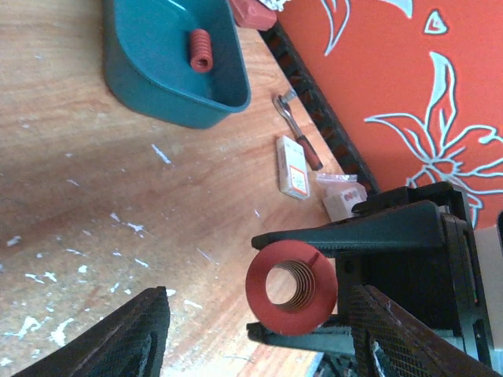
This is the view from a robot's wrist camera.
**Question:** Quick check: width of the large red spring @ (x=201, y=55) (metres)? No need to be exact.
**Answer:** 0.03 metres

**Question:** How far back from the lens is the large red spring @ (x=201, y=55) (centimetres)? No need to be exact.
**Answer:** 40 centimetres

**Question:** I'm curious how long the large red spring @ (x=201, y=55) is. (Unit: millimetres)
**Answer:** 59 millimetres

